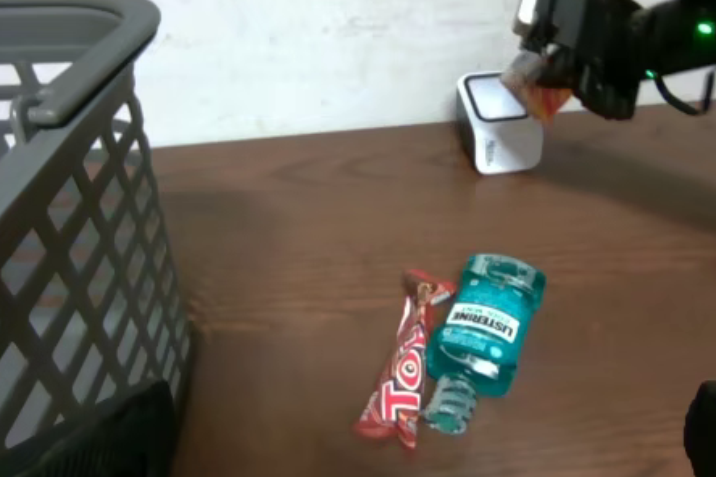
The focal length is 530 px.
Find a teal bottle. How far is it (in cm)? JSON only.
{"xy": [479, 337], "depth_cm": 41.0}
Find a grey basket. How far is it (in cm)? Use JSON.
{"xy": [49, 323], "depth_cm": 21.3}
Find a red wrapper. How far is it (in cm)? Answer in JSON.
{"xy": [386, 419], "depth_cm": 37.7}
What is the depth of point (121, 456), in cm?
8.0
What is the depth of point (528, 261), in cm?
53.7
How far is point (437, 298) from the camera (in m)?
0.474
